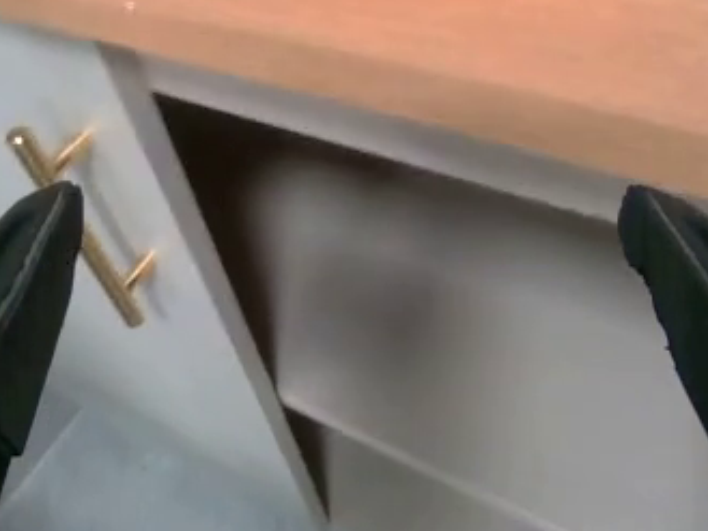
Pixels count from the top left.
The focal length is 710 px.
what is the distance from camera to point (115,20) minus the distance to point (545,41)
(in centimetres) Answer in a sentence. The depth of point (115,20) exceeds that of point (545,41) by 3.2 cm.
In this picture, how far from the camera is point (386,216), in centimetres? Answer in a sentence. Along the camera's viewing axis, point (386,216) is 60.9 cm out.
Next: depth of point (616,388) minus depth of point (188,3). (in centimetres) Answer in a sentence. Along the optical axis, point (616,388) is offset behind point (188,3) by 32.3 cm.
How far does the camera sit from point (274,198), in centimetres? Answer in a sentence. By my estimate, point (274,198) is 62.4 cm from the camera.
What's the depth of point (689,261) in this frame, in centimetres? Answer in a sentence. The picture puts point (689,261) at a depth of 10.3 cm.
